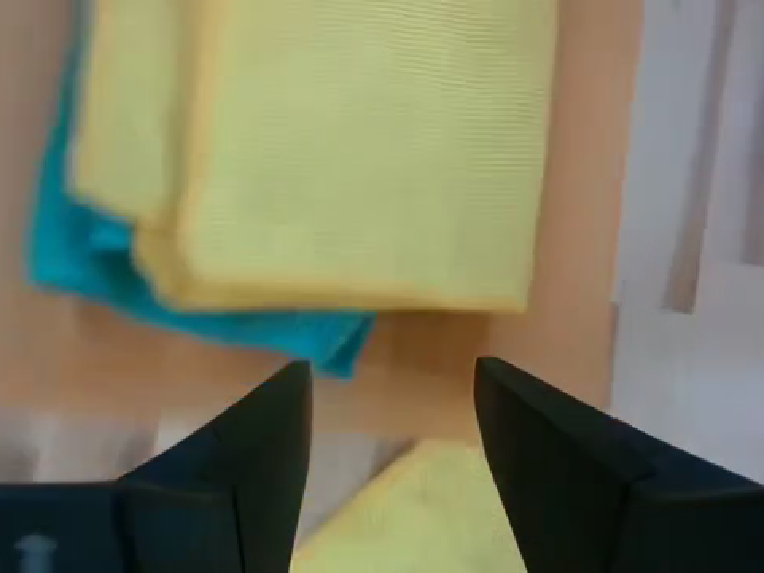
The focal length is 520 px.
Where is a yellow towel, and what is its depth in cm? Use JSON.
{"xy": [422, 524], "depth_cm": 21.5}
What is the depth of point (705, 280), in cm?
22.9
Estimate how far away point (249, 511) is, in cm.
6.1
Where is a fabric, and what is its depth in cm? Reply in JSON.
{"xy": [358, 204], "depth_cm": 17.5}
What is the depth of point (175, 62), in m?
0.173
